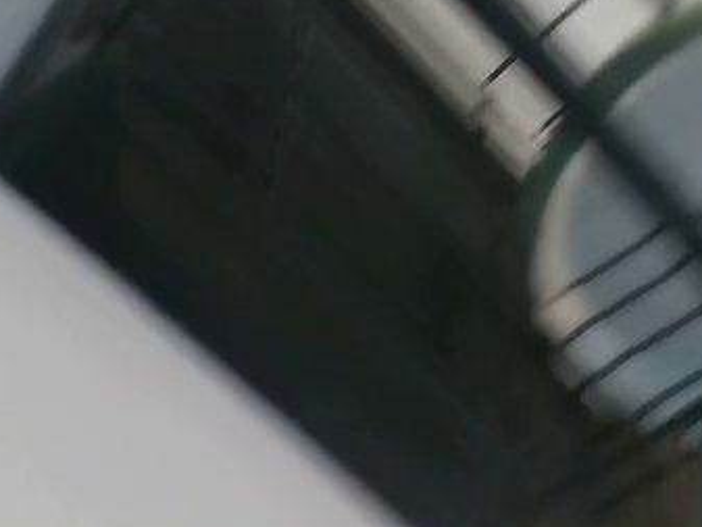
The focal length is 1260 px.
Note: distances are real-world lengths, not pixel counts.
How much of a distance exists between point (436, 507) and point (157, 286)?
0.116 metres

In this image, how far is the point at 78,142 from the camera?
0.365m

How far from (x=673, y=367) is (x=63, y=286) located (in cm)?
29.2

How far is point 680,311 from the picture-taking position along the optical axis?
0.544 m

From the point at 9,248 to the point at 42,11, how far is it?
0.124m

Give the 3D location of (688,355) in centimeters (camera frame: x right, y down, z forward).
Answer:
(14.4, 3.9, 54.7)

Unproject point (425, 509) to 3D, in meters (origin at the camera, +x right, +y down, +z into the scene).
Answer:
(0.024, 0.077, 0.404)

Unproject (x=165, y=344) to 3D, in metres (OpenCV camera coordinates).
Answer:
(-0.056, 0.024, 0.380)

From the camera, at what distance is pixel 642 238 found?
1.695ft

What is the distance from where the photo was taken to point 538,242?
1.740ft

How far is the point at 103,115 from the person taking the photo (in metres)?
0.369

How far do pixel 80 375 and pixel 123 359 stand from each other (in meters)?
0.021

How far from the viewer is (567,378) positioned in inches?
20.90

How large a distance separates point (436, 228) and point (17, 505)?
26.8 cm

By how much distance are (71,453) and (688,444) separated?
310 millimetres

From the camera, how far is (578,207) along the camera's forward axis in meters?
0.527

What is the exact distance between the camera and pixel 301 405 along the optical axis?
0.387 m

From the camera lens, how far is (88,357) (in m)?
0.351
